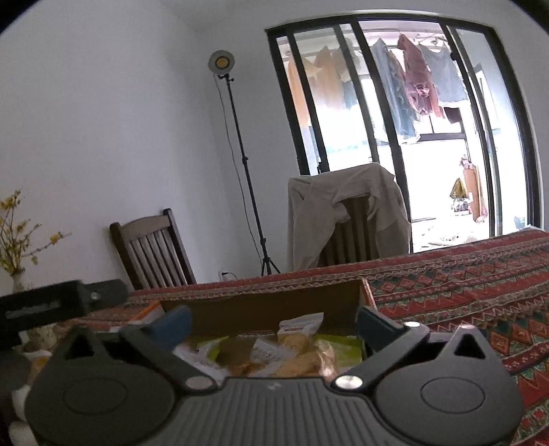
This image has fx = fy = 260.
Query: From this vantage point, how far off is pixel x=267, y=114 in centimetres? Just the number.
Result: 173.6
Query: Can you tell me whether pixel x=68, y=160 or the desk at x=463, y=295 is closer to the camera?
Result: desk at x=463, y=295
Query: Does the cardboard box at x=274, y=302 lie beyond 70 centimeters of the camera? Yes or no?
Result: No
